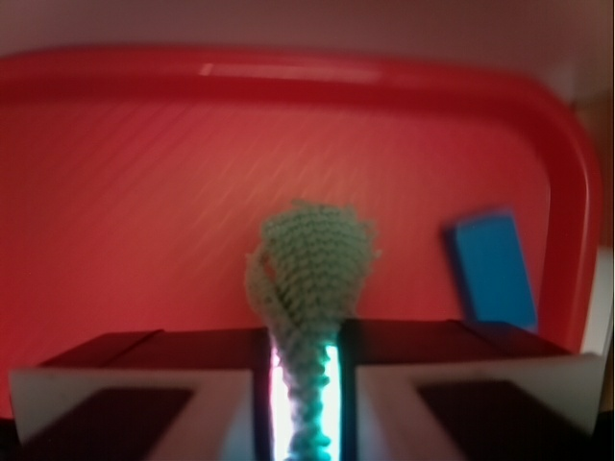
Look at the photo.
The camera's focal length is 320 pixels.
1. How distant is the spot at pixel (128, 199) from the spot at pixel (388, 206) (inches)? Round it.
5 inches
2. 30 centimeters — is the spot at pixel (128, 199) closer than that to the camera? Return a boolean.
true
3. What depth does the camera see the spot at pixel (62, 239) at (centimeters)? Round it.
14 centimeters
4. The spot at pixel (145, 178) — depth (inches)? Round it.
6 inches
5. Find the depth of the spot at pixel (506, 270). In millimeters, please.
140 millimeters
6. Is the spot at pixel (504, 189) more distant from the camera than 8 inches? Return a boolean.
false
